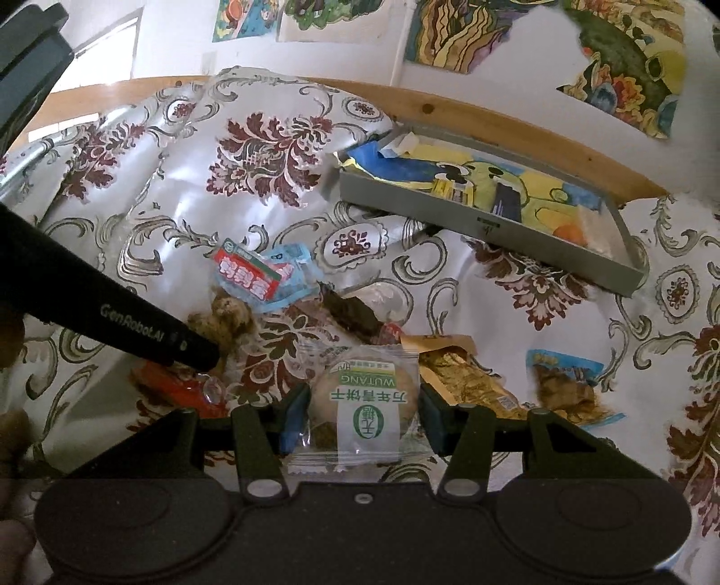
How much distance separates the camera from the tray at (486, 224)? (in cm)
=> 30.9 cm
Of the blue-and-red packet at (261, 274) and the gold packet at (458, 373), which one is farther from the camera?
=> The blue-and-red packet
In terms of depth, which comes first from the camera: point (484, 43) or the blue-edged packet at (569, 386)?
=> The blue-edged packet at (569, 386)
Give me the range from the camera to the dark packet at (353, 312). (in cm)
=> 26.6 cm
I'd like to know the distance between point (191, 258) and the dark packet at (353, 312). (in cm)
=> 16.1 cm
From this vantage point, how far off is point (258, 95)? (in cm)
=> 40.6 cm
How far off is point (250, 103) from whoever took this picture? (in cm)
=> 39.7 cm
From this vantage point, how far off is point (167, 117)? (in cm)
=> 36.1 cm
